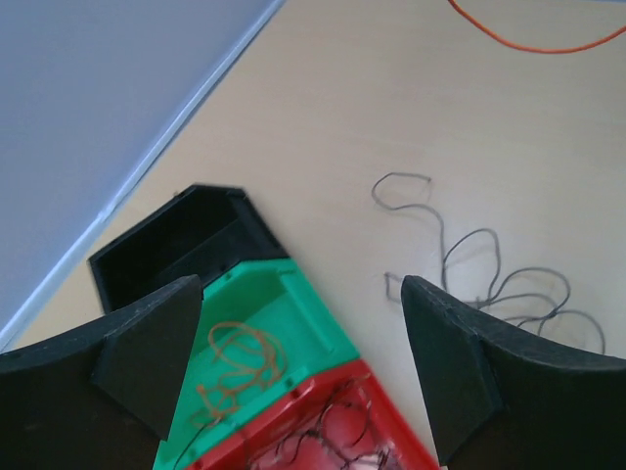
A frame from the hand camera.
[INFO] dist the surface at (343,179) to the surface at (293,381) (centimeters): 25.5
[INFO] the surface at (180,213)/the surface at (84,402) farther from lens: surface at (180,213)
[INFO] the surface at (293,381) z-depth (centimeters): 28.4
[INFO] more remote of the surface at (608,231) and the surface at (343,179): surface at (343,179)
